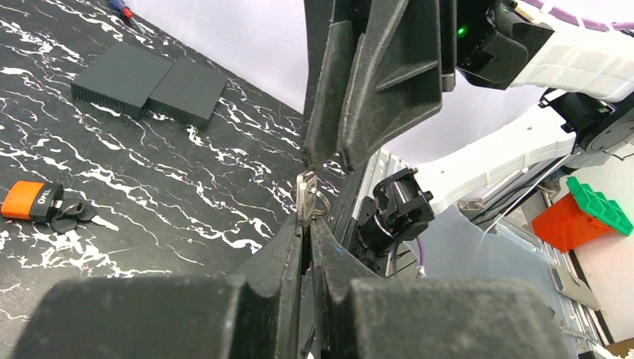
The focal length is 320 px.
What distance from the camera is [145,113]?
53.0 cm

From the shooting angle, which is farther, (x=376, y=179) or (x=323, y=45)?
(x=376, y=179)

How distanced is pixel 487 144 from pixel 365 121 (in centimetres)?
38.1

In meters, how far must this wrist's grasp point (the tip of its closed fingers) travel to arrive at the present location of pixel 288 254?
0.06

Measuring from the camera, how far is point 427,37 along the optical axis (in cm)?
15.4

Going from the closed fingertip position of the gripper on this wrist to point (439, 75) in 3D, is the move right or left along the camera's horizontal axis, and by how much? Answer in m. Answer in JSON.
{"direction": "right", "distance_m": 0.066}

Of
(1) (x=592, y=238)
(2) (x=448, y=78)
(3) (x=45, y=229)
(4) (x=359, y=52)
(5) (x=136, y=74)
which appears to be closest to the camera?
(4) (x=359, y=52)

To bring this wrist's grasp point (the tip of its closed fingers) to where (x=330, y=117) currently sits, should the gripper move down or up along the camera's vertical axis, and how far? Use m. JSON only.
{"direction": "up", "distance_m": 0.046}

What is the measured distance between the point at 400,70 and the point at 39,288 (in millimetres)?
387

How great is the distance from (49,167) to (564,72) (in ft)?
1.92

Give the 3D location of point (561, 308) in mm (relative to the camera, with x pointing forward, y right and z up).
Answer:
(671, 526, -265)

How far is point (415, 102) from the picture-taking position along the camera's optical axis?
0.17 m

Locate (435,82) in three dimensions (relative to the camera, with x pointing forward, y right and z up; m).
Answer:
(0.161, 0.062, 0.050)

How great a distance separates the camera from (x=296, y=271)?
0.09 meters

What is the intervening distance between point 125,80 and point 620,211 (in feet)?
9.45

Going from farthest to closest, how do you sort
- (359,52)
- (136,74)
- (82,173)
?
(136,74), (82,173), (359,52)

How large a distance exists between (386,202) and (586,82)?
0.26 m

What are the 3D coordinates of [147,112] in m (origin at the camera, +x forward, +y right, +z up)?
(0.534, -0.272, 0.116)

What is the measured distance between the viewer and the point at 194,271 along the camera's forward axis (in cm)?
39.6

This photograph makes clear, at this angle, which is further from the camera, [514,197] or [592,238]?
[592,238]

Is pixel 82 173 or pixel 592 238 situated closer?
pixel 82 173

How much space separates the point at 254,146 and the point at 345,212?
20.6 centimetres

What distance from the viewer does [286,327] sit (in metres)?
0.06

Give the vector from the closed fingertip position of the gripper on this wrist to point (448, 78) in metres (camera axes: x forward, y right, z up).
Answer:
(0.023, 0.076, 0.074)

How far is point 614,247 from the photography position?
208.0cm

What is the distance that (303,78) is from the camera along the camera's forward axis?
0.71 metres

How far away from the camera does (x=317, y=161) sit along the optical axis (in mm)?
130
